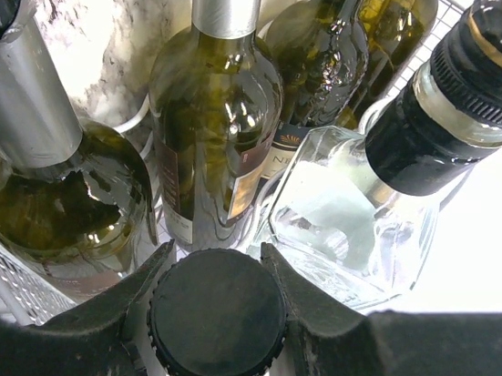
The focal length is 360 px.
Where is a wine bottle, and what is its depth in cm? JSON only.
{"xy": [216, 82], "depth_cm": 16.6}
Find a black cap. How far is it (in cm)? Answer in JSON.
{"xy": [218, 305], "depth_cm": 9.1}
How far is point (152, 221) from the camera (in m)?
0.202
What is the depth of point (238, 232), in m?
0.291
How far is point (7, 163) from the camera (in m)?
0.124
